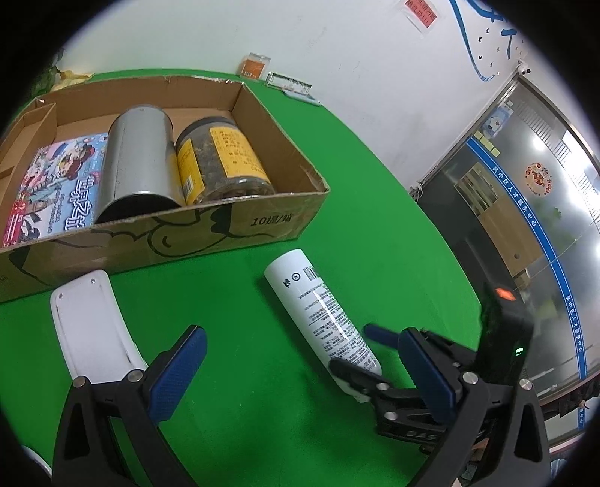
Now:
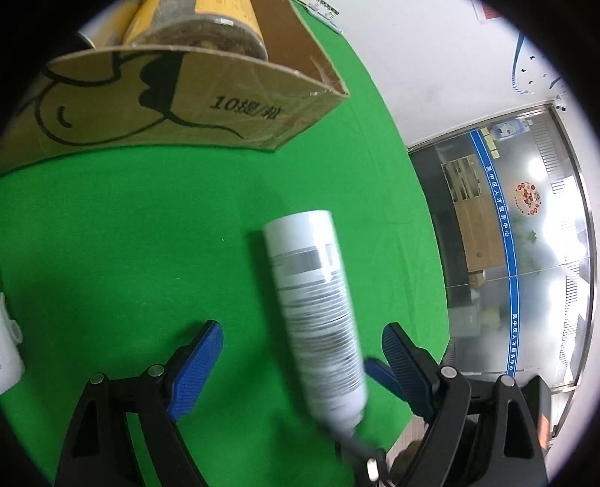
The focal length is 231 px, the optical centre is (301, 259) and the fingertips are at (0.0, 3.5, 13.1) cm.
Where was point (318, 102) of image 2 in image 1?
[312, 203]
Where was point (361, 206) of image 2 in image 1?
[371, 260]
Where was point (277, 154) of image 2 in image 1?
[299, 239]
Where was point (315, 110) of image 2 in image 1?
[312, 207]
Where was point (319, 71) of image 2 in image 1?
[307, 175]
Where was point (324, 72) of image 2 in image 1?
[311, 175]
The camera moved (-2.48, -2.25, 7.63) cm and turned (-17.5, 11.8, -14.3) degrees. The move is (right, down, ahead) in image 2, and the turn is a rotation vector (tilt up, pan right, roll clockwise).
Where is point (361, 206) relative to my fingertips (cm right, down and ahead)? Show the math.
Match in image 1: (371, 260)
Lens distortion: small
Without the rotation = (371, 260) rotated by (17.5, -11.8, 14.3) degrees = (330, 201)
Parallax in x = 330 - 361 = -31 px
Pixels from centre = 330 - 301 = 29 px
Depth = (focal length * move right - pixels from centre * move ahead) / parallax = (231 * (-2.48) - 29 * 7.63) / (-31) = (-572.88 - 221.27) / (-31) = -794.15 / (-31) = 25.6 cm
Right of the camera ≈ 7.0 cm
Down from the camera ≈ -6.0 cm
From the fingertips = (right, down, depth) - fingertips = (7.0, -6.0, 25.6) - (0.0, 3.5, 13.1) = (7.0, -9.5, 12.5) cm
Between the fingers? no
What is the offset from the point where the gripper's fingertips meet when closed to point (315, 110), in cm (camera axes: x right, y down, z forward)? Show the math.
Match in image 1: (312, 207)
Lens distortion: too large to triangulate
Depth ≈ 12.4 cm
Right of the camera ≈ 0.9 cm
Down from the camera ≈ -9.4 cm
From the fingertips = (right, down, depth) - fingertips = (0.9, -9.4, 12.4) - (0.0, 3.5, 13.1) = (0.9, -12.9, -0.7) cm
Between the fingers? no
